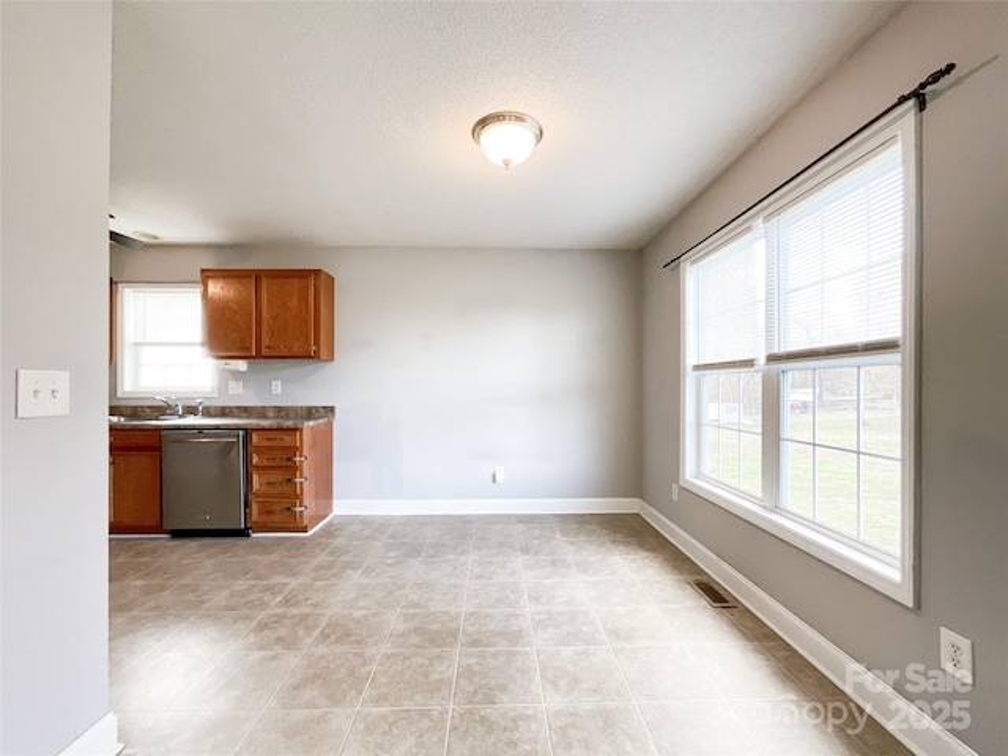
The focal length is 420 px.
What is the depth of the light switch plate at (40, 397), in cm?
109.9
